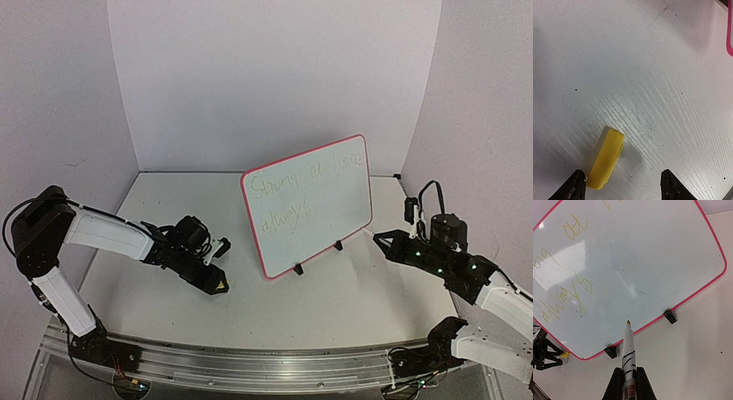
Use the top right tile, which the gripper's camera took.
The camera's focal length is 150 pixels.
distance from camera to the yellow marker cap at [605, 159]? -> 9.7 centimetres
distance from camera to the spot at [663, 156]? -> 11.9 centimetres
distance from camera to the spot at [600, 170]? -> 9.6 centimetres
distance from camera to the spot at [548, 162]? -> 8.6 centimetres
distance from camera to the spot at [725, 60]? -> 14.6 centimetres
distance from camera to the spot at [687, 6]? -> 12.4 centimetres
